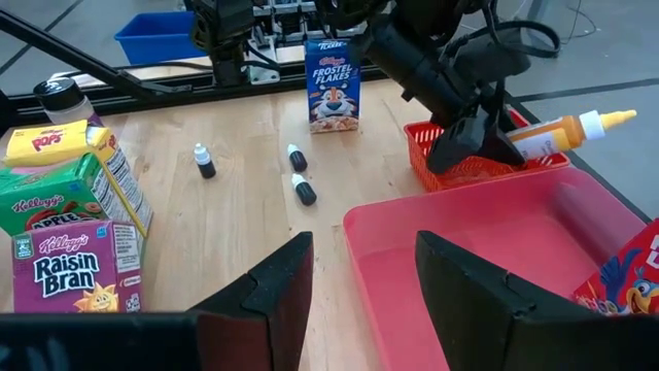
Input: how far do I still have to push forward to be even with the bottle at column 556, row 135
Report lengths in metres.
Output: 0.227 metres
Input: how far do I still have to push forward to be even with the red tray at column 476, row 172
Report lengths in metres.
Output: 0.292 metres
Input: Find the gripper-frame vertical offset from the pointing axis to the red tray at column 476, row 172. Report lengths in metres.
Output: down 0.071 metres
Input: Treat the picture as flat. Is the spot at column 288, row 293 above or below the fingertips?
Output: below
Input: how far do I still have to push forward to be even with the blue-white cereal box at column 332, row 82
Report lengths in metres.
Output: 0.368 metres
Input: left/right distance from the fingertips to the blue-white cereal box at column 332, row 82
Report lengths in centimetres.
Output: left 1.0 centimetres
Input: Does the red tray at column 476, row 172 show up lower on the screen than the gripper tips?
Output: no
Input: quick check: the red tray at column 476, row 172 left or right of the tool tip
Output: right
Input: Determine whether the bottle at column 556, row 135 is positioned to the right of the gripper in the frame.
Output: yes
